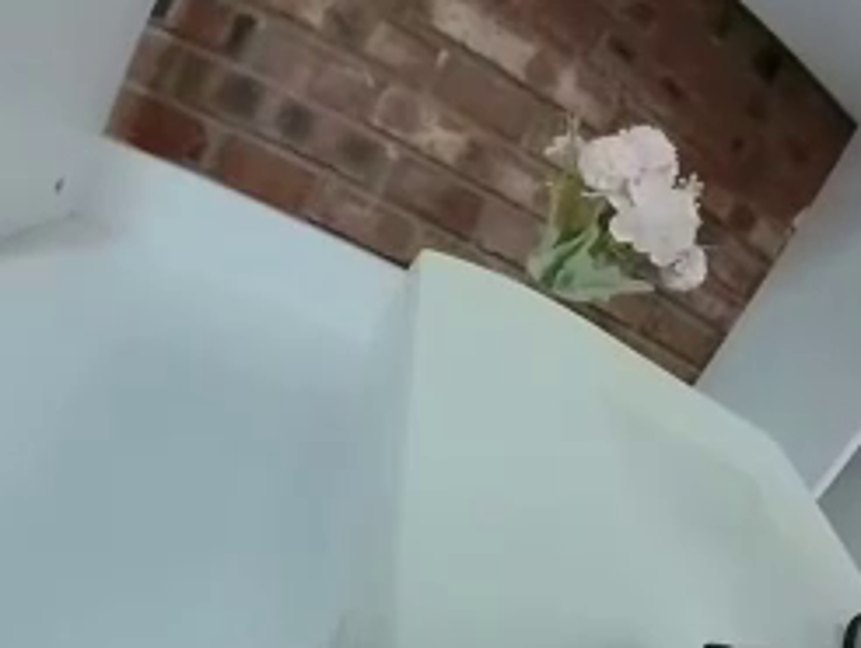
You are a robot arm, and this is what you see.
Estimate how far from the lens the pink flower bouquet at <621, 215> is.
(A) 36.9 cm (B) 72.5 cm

A

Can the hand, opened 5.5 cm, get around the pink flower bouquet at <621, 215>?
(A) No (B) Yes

A

